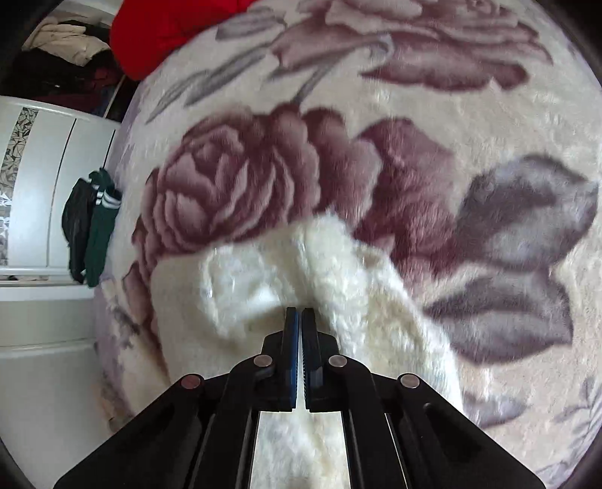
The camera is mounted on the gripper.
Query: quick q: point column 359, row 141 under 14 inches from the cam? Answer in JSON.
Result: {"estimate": true}
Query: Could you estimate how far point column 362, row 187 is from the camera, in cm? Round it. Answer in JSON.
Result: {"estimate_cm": 16}
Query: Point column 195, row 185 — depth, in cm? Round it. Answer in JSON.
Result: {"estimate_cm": 24}
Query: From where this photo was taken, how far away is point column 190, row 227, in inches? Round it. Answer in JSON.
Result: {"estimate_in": 9}
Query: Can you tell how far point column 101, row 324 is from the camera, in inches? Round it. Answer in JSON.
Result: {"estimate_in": 16}
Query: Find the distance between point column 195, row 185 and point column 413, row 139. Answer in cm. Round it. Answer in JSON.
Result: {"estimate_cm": 23}
